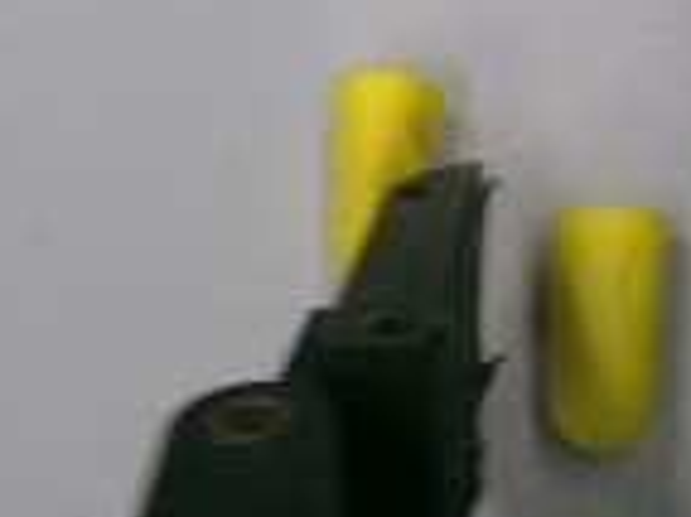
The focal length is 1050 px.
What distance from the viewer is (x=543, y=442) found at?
11.3 centimetres

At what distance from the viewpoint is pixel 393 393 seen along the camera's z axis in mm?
69

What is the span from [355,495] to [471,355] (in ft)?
0.055

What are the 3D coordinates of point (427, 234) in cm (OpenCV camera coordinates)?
(0.7, -0.2, 8.1)

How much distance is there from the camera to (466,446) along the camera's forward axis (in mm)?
81

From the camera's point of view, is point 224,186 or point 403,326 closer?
point 403,326

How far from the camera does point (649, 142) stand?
11.5 centimetres

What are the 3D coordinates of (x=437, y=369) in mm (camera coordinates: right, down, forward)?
(6, 7, 69)

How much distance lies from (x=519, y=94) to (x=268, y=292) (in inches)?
1.43

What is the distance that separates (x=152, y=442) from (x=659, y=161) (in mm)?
64

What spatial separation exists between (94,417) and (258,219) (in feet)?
0.092

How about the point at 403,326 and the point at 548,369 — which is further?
the point at 548,369

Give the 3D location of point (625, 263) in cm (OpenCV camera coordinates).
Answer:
(2.8, 0.1, 10.2)

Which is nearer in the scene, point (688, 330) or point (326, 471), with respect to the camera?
point (326, 471)

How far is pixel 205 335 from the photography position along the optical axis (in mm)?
124

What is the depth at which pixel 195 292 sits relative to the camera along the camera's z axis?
12.5 cm

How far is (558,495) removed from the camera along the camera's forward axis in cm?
11.2

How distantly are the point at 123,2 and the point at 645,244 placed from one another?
0.231 ft

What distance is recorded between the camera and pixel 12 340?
129mm

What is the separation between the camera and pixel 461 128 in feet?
0.394

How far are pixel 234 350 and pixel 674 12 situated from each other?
0.208 feet
